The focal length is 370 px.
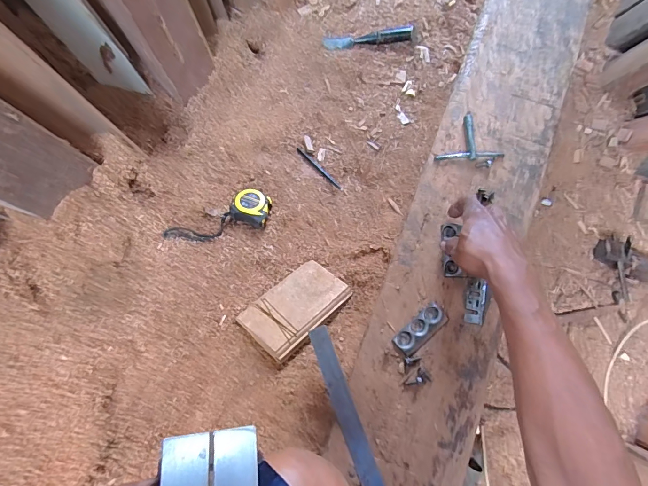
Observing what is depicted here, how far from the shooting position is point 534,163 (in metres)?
0.561

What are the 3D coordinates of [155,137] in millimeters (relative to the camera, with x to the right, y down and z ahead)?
(-373, -234, 829)

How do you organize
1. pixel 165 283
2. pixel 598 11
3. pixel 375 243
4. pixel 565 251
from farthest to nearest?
pixel 598 11 → pixel 565 251 → pixel 375 243 → pixel 165 283

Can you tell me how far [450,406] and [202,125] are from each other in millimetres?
738

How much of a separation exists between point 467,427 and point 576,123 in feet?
3.831

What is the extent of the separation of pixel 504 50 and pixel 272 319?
22.92 inches

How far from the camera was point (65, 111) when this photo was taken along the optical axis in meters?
0.618

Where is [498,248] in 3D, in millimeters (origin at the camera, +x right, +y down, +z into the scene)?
(196, 7, 414)

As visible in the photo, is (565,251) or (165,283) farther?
(565,251)

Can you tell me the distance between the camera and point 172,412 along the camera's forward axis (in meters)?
0.516

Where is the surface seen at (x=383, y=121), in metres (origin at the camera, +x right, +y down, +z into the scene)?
(0.132, -0.268, 0.820)

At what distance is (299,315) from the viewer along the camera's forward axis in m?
0.579

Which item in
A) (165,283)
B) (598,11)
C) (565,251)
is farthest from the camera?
(598,11)

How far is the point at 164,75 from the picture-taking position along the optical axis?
775mm

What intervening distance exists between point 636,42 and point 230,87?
1.275m

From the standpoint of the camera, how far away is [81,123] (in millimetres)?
643

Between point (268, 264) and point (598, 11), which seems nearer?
point (268, 264)

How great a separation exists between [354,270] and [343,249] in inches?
1.75

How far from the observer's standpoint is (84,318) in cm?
55.2

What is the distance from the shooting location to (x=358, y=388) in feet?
1.623

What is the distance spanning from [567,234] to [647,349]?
0.395 m

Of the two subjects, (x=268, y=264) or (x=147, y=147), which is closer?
(x=268, y=264)

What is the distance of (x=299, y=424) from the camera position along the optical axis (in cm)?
51.8
